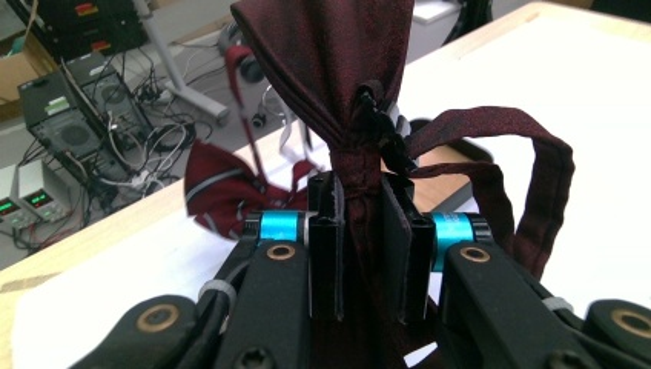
Operator: Work out how far point (68,73) is from the camera's viewpoint.
[A] 0.72 meters
[B] 1.36 meters
Robot: [B] 1.36 meters
Operator: What's the camera depth reading for point (604,140)?
[A] 0.35 meters
[B] 0.10 meters
[C] 0.23 meters
[D] 0.15 meters
Robot: [A] 0.35 meters
Operator: Report the depth value at point (92,168).
[A] 2.47 meters
[B] 1.27 meters
Robot: [B] 1.27 meters
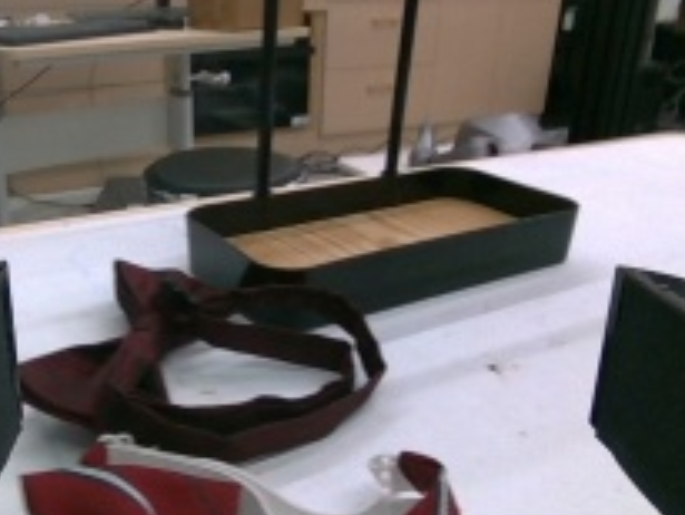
Operator: Work out how far point (626,51) is from the camera's viewpoint.
[A] 2.42 meters
[B] 1.58 meters
Robot: [B] 1.58 meters
Operator: What's the camera depth reading for point (58,406)?
[A] 0.22 meters
[B] 0.34 meters
Robot: [A] 0.22 meters
Operator: Report the depth value at point (509,436).
[A] 2.44 meters
[B] 0.26 meters
[C] 1.15 meters
[D] 0.55 meters
Robot: [B] 0.26 meters
